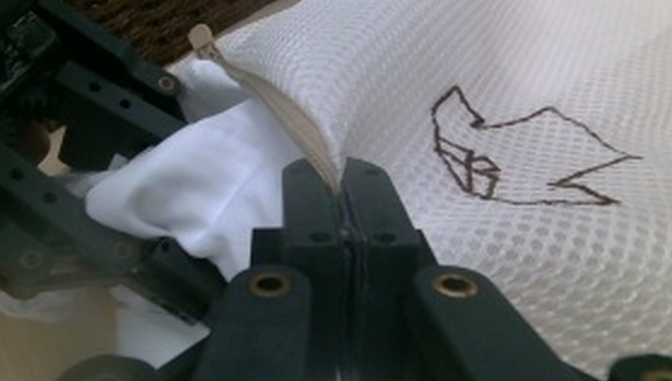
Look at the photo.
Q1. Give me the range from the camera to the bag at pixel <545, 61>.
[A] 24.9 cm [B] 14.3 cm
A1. [A]

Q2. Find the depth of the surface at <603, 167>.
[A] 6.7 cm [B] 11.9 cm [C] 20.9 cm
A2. [C]

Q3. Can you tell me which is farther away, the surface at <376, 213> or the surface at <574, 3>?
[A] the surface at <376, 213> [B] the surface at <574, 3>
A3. [B]

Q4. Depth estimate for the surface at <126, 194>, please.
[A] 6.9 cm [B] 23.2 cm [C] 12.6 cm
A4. [C]

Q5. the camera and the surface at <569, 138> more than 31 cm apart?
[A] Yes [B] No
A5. [B]

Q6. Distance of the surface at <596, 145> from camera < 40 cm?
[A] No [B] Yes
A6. [B]

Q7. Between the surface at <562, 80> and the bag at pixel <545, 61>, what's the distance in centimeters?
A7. 1.3 cm.

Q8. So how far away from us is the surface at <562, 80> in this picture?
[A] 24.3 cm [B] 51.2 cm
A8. [A]

